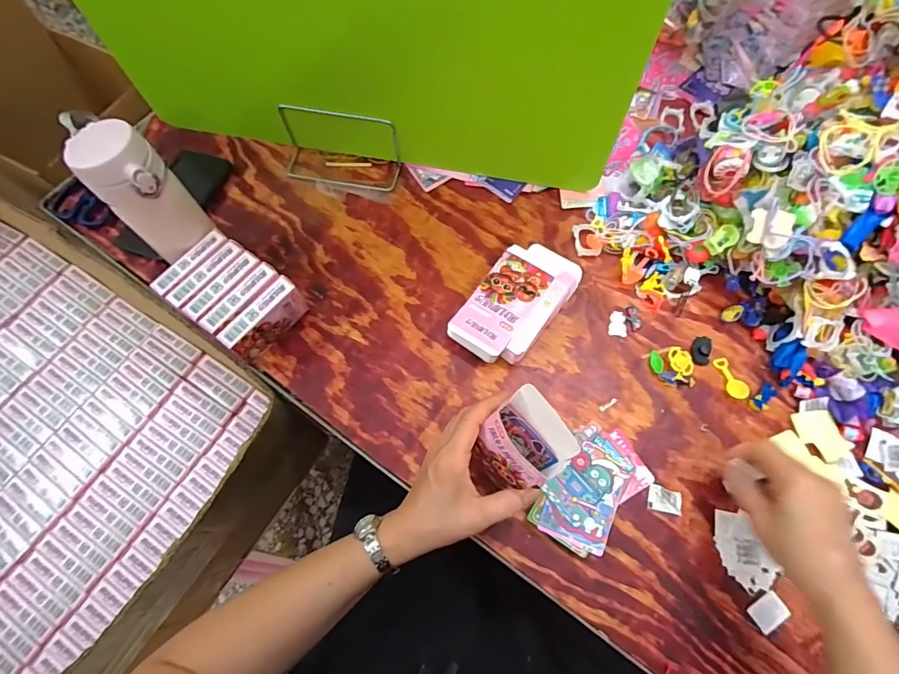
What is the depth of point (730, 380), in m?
0.50
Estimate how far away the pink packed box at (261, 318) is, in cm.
51.2
